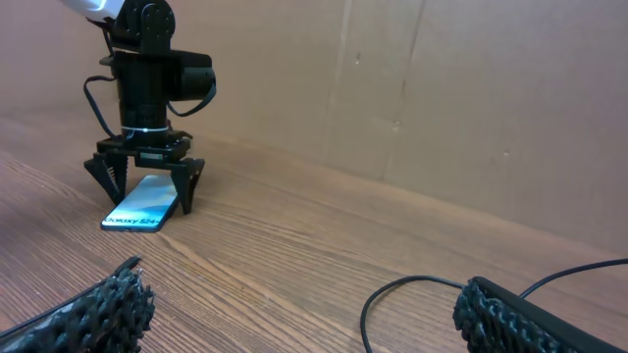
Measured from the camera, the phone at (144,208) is 45.4 centimetres away.
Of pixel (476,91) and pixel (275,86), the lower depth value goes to pixel (476,91).
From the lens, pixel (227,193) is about 53.9 centimetres away.
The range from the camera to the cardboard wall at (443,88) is 54.9 centimetres.
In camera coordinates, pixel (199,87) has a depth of 43.7 centimetres.
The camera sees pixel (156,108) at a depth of 40.8 centimetres.
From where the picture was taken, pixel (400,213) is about 53.7 centimetres away.
